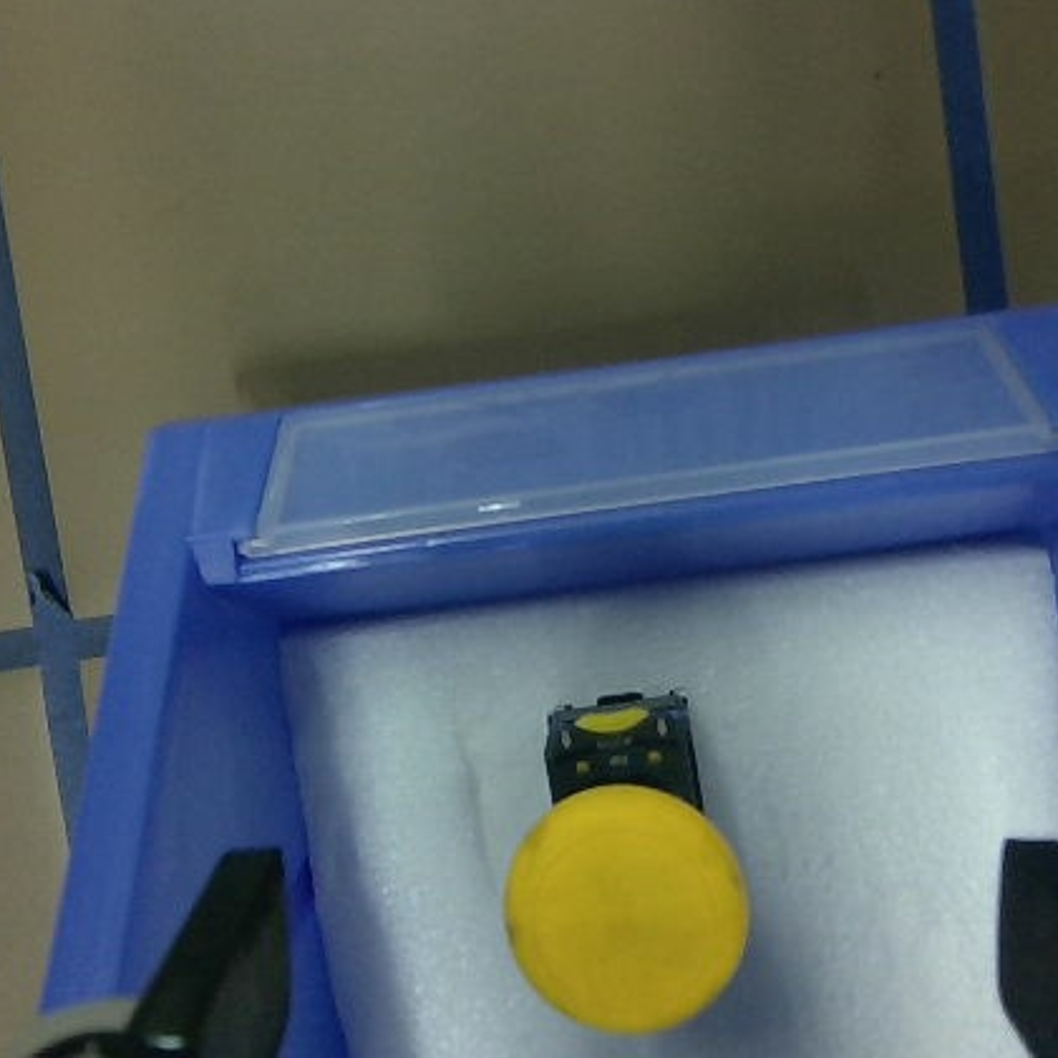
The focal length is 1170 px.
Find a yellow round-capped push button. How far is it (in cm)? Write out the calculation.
Pixel: (623, 900)
Edges: (505, 909), (746, 909)
Apparent size = 746 - 505 = 241 px
Actual size ~ 3.7 cm
Distance from the camera = focal length * actual size / apparent size = 1170 * 3.7 / 241 = 18.0 cm
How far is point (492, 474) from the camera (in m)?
0.222
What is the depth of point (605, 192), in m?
0.280
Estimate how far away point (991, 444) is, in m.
0.216
